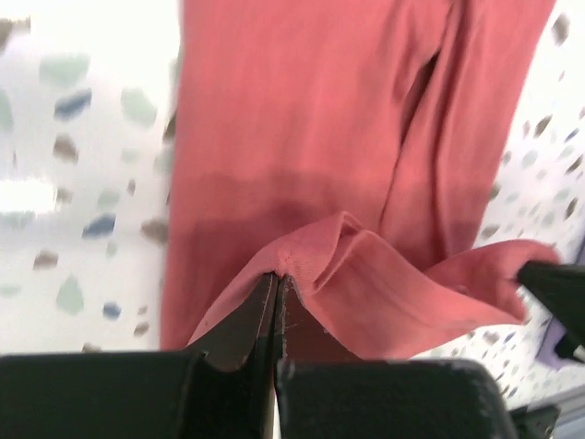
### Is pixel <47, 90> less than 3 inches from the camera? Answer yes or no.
No.

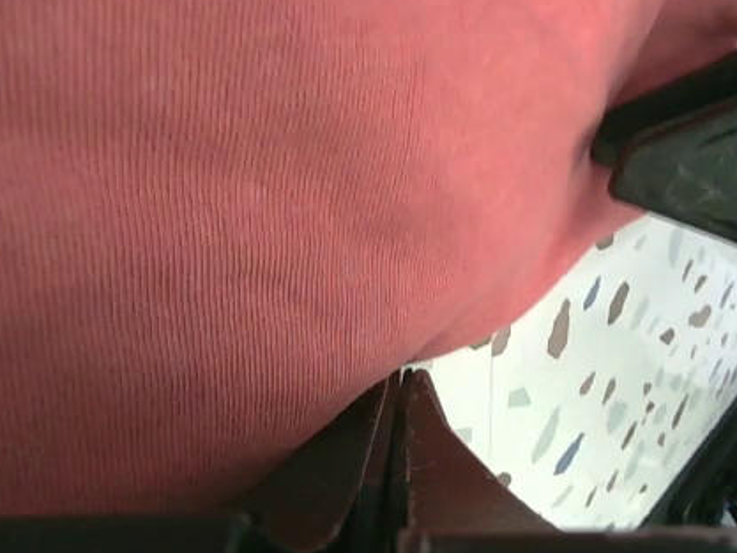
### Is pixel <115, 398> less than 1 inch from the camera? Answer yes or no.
No.

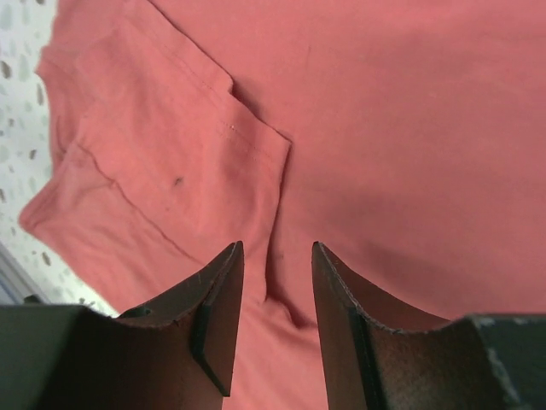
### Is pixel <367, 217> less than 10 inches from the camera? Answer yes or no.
Yes.

